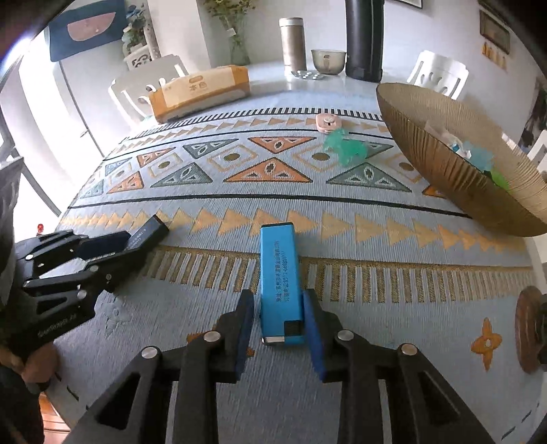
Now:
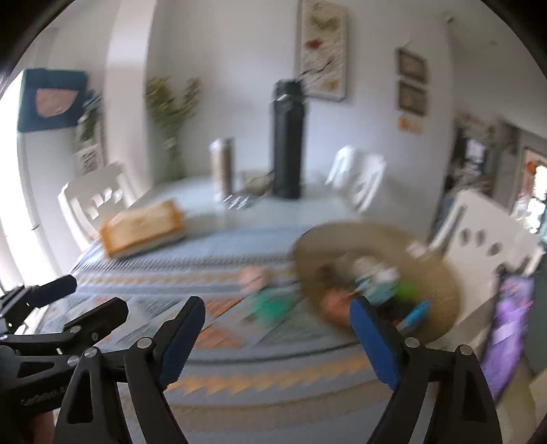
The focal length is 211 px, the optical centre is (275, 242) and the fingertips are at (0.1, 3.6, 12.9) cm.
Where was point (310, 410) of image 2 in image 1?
[396, 278]
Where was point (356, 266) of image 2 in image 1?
[445, 138]
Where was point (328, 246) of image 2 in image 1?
[413, 112]
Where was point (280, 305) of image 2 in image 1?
[358, 149]
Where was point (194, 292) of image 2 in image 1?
[254, 132]
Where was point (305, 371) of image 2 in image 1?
[388, 224]
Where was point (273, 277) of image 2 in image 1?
[349, 127]
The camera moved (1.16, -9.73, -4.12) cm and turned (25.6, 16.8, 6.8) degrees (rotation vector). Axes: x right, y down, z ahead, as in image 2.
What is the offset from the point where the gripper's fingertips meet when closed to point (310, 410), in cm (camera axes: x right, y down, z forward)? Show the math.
In image 1: (396, 278)
Lens distortion: too large to triangulate
Depth: about 16.5 cm
Right of the camera: about 3.6 cm
Down from the camera: about 17.3 cm
Offset = (right, down, depth) - fingertips = (3.6, 17.3, 16.5) - (0.1, 3.6, 12.9) = (3.5, 13.7, 3.6) cm
Is that point where the fingertips would close? no
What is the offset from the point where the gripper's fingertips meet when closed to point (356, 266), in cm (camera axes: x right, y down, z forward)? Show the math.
In image 1: (445, 138)
Lens distortion: too large to triangulate
Depth: about 34.9 cm
Right of the camera: about 14.2 cm
Down from the camera: about 4.1 cm
Offset = (right, down, depth) - fingertips = (14.2, 4.1, 34.9) - (0.1, 3.6, 12.9) = (14.1, 0.5, 22.0) cm
Is that point where the fingertips would close? no
